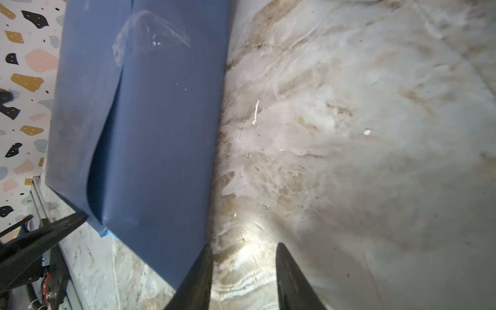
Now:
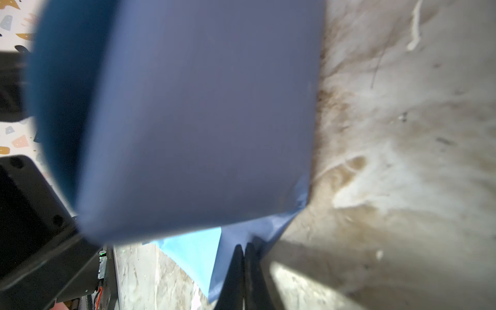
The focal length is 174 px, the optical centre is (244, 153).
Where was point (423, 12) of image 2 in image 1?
[258, 108]
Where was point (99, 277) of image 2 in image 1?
[44, 264]
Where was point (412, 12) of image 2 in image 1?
[255, 105]
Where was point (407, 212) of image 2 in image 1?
[244, 197]
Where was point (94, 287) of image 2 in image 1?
[39, 274]
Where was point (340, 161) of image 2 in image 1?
[226, 172]
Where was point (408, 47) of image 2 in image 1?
[252, 122]
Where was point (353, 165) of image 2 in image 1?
[230, 175]
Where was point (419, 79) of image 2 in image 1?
[253, 139]
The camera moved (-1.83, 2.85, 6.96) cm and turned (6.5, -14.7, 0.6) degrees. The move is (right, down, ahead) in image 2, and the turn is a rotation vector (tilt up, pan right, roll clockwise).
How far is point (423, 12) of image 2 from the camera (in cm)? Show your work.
Same point in image 1: (258, 108)
Lens distortion: small, but non-square pixels can throw off triangulation
Estimated depth ≈ 6.1 cm
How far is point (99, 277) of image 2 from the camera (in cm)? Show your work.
Same point in image 1: (44, 264)
Lens distortion: small, but non-square pixels can throw off triangulation
Estimated depth ≈ 31.6 cm
